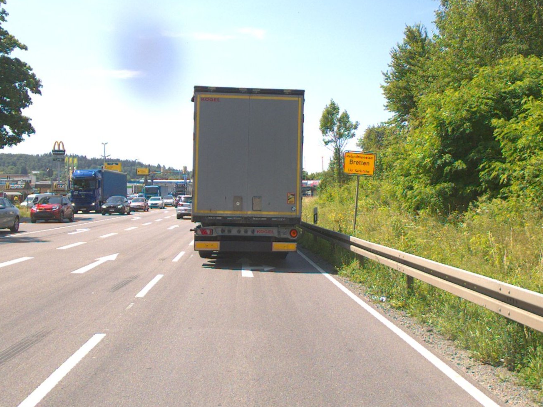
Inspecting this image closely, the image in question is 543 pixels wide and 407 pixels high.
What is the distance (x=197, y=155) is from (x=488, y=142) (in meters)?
9.66

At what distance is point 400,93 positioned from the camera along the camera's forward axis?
50.0m

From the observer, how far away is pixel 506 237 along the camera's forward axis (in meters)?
14.2

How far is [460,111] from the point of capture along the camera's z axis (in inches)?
785

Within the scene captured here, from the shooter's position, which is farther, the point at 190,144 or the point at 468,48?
the point at 468,48

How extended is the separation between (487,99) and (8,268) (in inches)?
575

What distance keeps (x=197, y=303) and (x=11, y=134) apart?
45.5 metres

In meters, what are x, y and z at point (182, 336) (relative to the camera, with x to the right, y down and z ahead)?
(-1.01, 1.44, 7.59)

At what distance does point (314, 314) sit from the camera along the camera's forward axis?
928cm

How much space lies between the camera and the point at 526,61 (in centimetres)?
2332

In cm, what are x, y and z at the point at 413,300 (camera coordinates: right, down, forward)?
(214, 139, 1011)

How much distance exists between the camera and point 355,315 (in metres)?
9.42

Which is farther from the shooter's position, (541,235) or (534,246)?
(541,235)

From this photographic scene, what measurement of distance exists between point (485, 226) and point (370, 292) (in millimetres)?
6168

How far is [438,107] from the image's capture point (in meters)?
24.0

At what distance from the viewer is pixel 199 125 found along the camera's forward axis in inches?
593

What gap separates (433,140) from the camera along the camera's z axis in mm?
21085

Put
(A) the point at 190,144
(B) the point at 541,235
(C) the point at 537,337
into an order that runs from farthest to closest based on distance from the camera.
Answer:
(A) the point at 190,144 > (B) the point at 541,235 > (C) the point at 537,337

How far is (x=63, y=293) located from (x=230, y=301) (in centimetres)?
278

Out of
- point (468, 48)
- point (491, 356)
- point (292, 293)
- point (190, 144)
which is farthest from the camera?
point (468, 48)

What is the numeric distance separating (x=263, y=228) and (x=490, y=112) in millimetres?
8463

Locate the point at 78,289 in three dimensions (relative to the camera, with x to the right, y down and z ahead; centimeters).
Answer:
(-320, 137, 1113)

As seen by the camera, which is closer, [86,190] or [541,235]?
[541,235]
